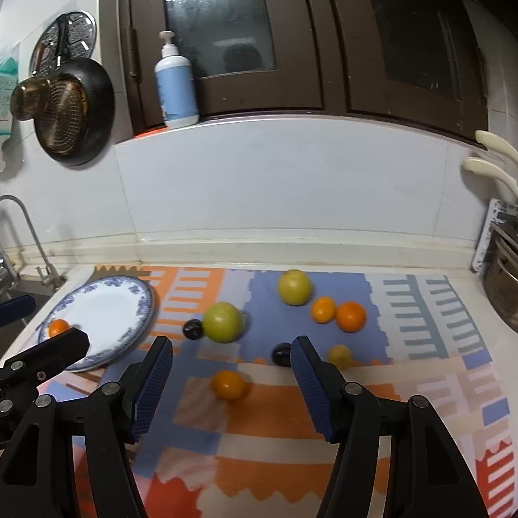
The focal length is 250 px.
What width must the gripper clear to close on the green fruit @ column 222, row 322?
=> I'd estimate 47 millimeters.
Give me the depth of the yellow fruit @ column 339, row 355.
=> The yellow fruit @ column 339, row 355 sits about 236 millimeters away.
